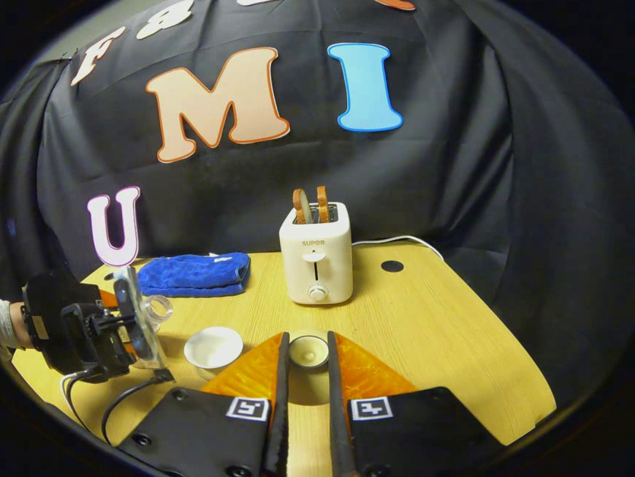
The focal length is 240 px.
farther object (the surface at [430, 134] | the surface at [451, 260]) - the surface at [451, 260]
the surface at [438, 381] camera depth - 22.1 centimetres
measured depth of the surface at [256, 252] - 69.1 centimetres
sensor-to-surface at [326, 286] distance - 40.1 centimetres
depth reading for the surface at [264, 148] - 55.3 centimetres
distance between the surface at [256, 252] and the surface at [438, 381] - 60.4 centimetres
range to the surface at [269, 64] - 43.5 centimetres
